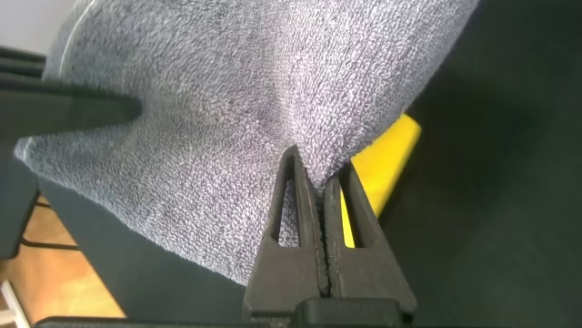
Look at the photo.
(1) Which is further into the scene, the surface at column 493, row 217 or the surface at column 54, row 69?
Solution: the surface at column 493, row 217
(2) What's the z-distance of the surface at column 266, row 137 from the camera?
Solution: 138 millimetres
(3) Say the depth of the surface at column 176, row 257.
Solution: 363 millimetres
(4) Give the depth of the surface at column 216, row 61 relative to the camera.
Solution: 143 millimetres
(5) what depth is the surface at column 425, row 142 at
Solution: 256 millimetres
